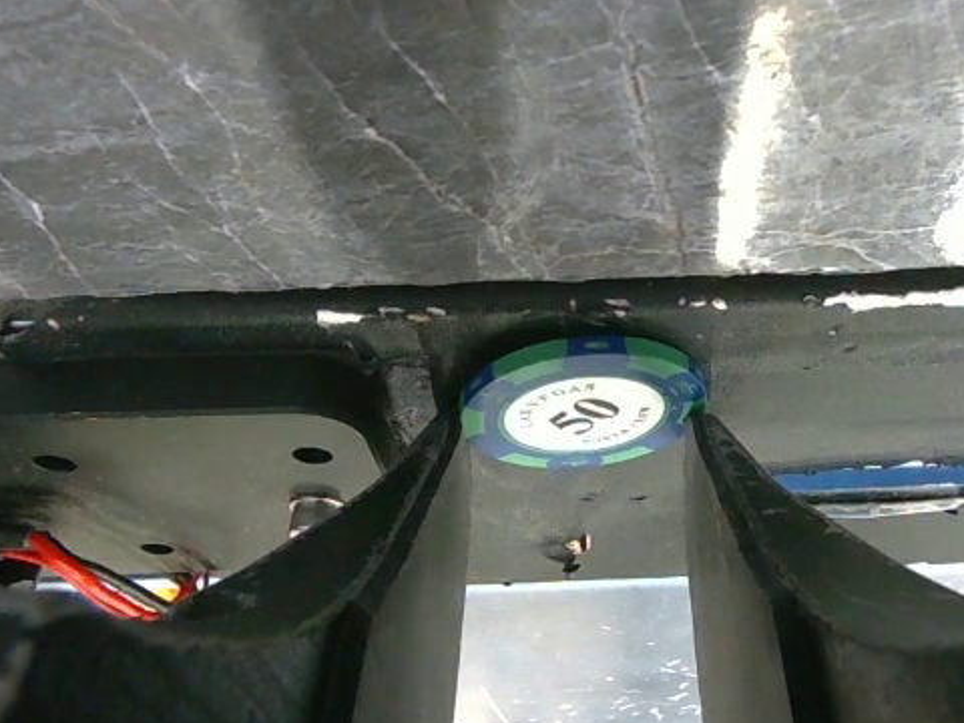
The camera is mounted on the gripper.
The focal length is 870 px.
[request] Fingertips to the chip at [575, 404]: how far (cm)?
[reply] 1.6 centimeters
